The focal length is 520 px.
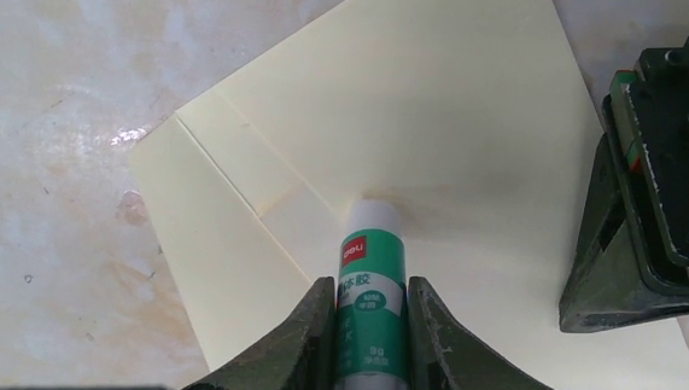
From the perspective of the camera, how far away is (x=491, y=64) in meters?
0.156

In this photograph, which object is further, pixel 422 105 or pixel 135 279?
pixel 135 279

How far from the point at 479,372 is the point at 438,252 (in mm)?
103

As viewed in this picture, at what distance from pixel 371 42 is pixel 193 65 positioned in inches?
2.00

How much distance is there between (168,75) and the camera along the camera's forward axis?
0.506ft

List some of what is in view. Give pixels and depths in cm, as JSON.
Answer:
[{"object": "green-and-white glue stick", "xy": [372, 327], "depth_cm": 12.5}]

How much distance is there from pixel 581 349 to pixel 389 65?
139 millimetres

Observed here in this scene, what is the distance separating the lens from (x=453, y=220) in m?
0.177

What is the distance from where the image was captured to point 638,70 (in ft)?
0.438

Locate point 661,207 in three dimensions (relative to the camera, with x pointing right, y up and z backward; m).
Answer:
(0.067, -0.002, -0.105)

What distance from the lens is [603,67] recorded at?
0.157 m

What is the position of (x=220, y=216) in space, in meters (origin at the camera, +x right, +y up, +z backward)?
(-0.040, -0.007, -0.173)

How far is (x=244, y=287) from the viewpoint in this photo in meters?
0.184

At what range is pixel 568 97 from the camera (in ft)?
0.525

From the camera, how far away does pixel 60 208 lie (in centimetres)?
17.0

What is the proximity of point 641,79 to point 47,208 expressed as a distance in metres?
0.178

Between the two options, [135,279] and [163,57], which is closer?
[163,57]
